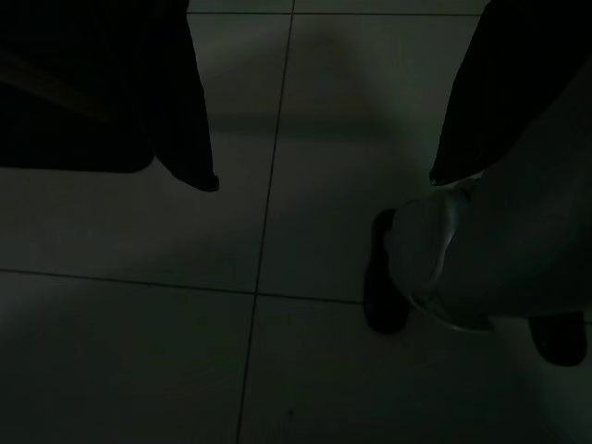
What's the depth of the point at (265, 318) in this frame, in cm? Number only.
53.1
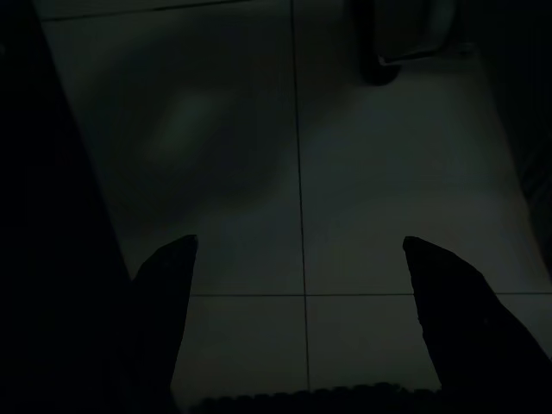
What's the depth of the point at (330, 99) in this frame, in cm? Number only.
53.7
